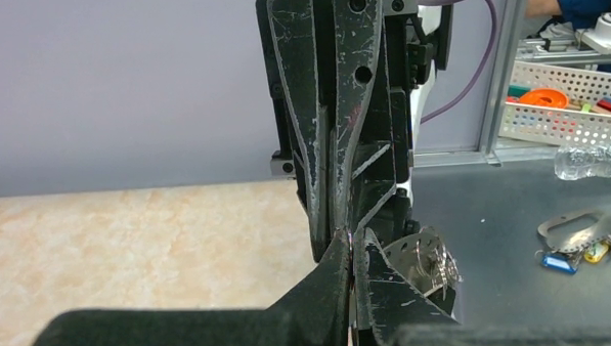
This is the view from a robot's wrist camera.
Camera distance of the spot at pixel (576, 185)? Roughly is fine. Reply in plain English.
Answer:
The range from the camera to the spot at pixel (576, 185) is 73 centimetres.
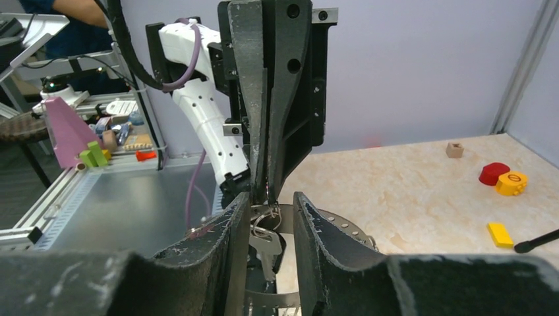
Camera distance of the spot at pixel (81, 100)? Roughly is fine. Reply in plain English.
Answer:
The range from the camera to the spot at pixel (81, 100) is 118 centimetres.
